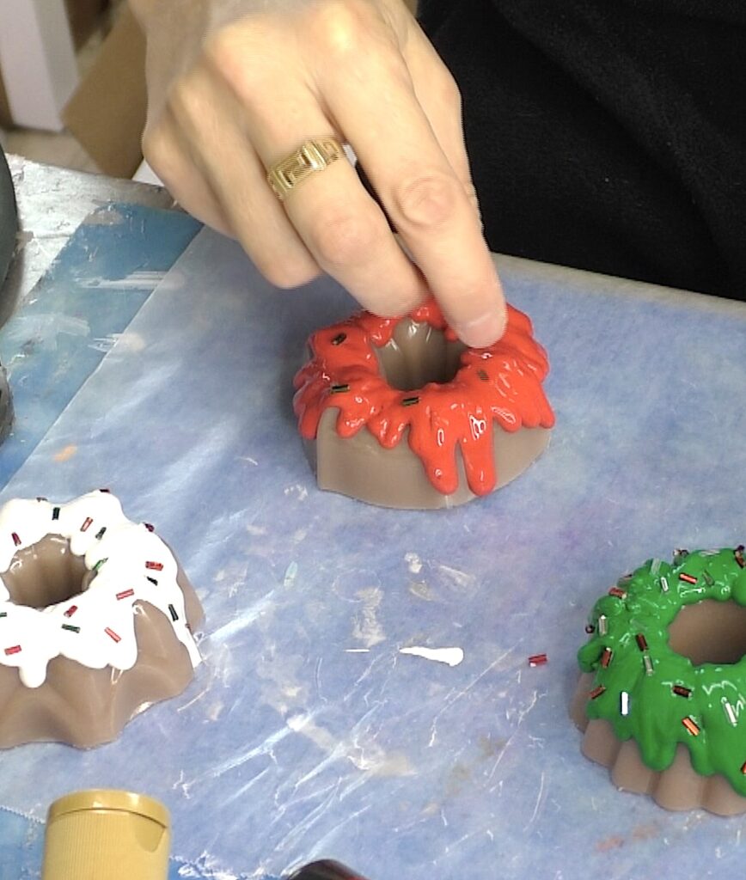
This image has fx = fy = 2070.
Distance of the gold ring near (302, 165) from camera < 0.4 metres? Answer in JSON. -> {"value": false}
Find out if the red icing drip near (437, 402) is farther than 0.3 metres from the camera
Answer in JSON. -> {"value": true}
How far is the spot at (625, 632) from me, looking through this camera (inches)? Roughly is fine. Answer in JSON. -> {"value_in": 22}
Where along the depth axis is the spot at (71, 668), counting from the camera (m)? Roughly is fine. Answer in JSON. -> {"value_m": 0.57}
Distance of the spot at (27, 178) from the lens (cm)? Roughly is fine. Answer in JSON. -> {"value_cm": 75}
